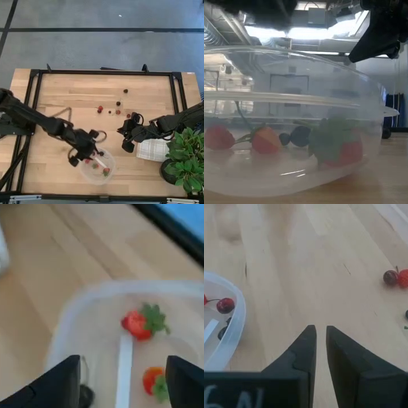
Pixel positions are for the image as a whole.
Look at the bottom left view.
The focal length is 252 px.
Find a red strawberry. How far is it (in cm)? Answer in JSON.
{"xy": [138, 324], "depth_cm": 23.9}
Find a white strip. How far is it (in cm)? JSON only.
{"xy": [122, 374], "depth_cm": 23.7}
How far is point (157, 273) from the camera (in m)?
0.292
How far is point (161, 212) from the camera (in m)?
0.331
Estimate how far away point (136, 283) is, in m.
0.285
